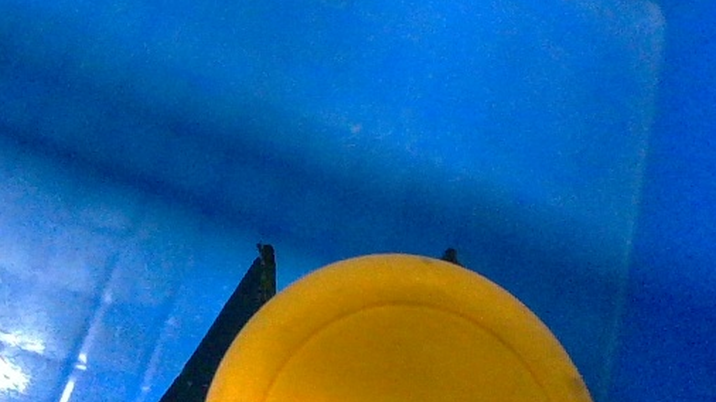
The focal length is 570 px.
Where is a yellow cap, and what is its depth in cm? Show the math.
Location: (399, 370)
Edge pixels: (220, 365), (573, 365)
Span in pixels = 573 - 220 = 353 px
Actual span ≈ 4.2 cm
Depth = focal length × actual span / span in pixels = 570 × 4.2 / 353 = 6.8 cm
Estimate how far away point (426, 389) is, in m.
0.061
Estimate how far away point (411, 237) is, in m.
0.208
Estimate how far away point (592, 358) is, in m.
0.211
